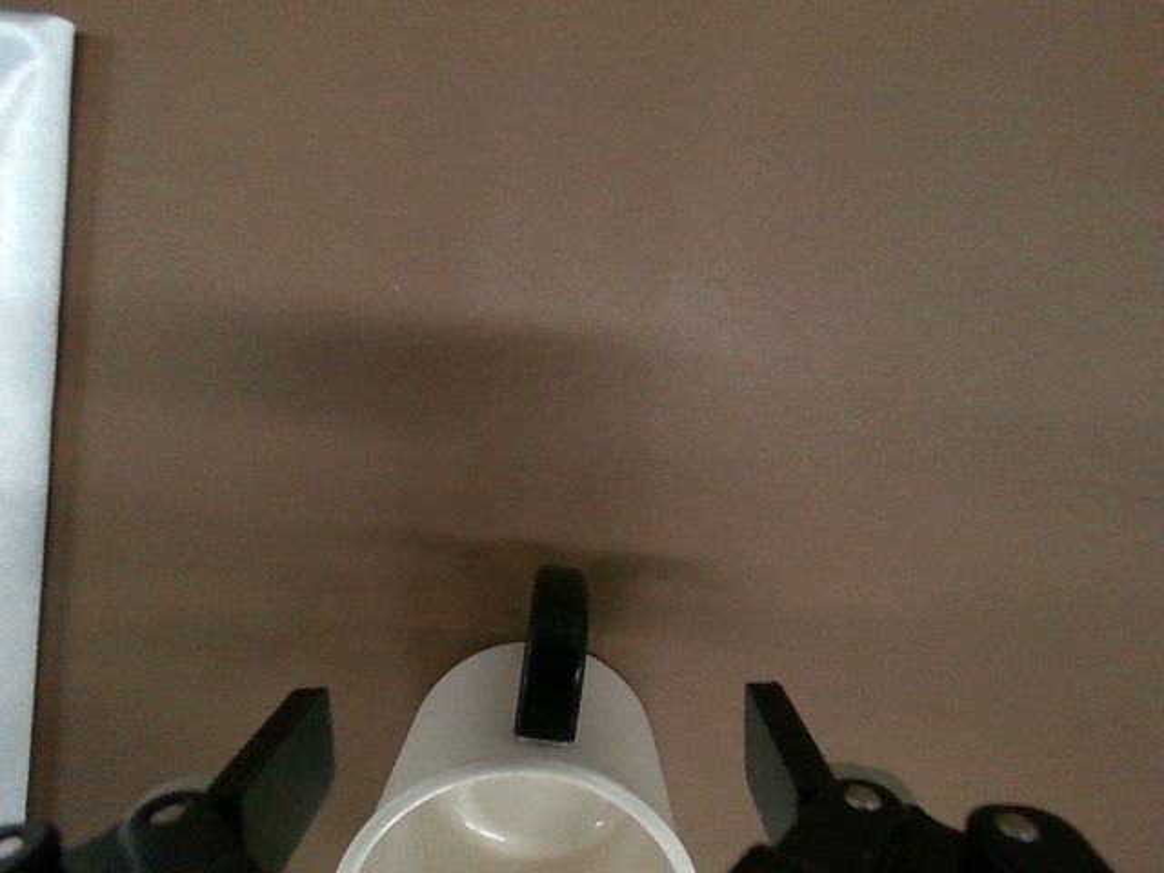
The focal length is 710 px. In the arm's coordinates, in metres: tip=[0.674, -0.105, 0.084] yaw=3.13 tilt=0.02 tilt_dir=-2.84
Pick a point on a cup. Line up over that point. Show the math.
Cup: at (491, 762)
Spot straight below the gripper: (542, 665)
Gap right in the image ≈ -0.014 m
Gap up in the image ≈ -0.024 m
Image right, in the arm's axes = (cos(yaw), sin(yaw)) = (cos(3.13), sin(3.13)) = (-1.000, 0.012)
Image up, in the arm's axes = (-sin(yaw), cos(yaw)) = (-0.012, -1.000)
Move = gap right × image right + gap up × image up = -0.014 × (-1.000, 0.012) + (-0.024) × (-0.012, -1.000) = (0.014, 0.024) m
New position = tip + move = (0.674, -0.105) + (0.014, 0.024) = (0.688, -0.081) m
Length of the move = √(0.014² + 0.024²) = 0.028 m
Lined up to begin with (within 0.02 m)? 0.028 ≥ 0.02, so no
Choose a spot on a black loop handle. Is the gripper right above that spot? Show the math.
Black loop handle: at (559, 610)
Spot straight below the gripper: (542, 665)
Gap right in the image ≈ 0.004 m
Gap up in the image ≈ 0.013 m
Image right, in the arm's axes = (cos(yaw), sin(yaw)) = (cos(3.13), sin(3.13)) = (-1.000, 0.012)
Image up, in the arm's axes = (-sin(yaw), cos(yaw)) = (-0.012, -1.000)
Move = gap right × image right + gap up × image up = 0.004 × (-1.000, 0.012) + 0.013 × (-0.012, -1.000) = (-0.004, -0.013) m
New position = tip + move = (0.674, -0.105) + (-0.004, -0.013) = (0.670, -0.118) m
Length of the move = √((-0.004)² + (-0.013)²) = 0.014 m
Lined up (within 0.02 m)? 0.014 < 0.02, so yes
